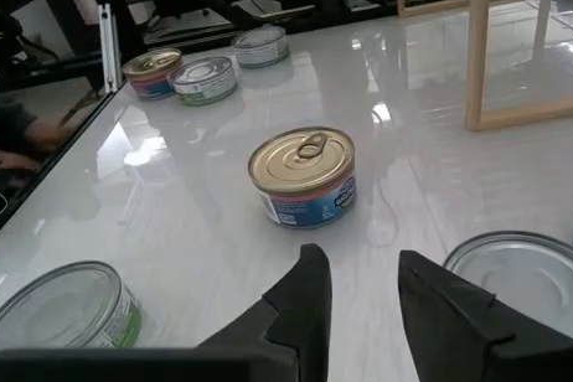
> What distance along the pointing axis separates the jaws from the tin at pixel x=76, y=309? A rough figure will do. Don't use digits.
One hundred ten millimetres
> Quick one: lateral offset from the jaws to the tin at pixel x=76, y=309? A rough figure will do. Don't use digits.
One hundred sixty-six millimetres left
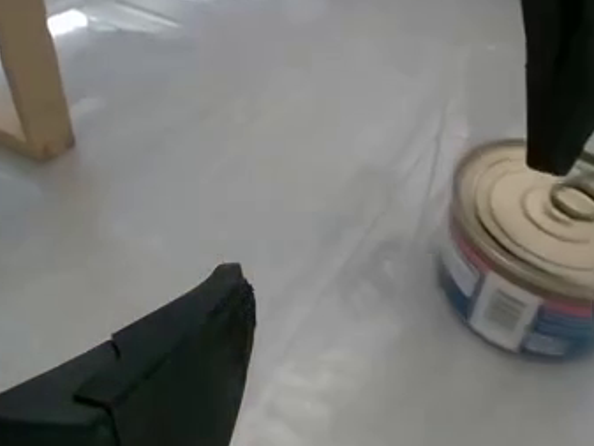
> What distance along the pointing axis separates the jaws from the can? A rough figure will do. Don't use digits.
One hundred three millimetres
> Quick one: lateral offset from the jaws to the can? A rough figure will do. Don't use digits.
Fifty-three millimetres right
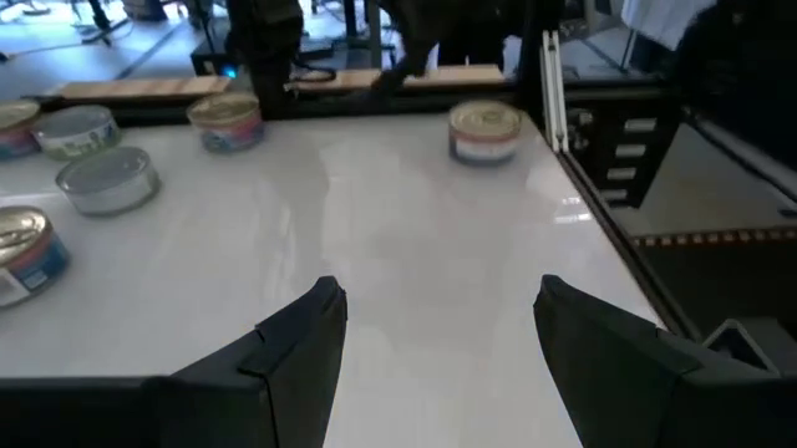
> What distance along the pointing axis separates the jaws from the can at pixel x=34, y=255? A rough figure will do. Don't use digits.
One hundred ninety-five millimetres
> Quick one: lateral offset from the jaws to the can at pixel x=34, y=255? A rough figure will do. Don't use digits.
Three hundred six millimetres left
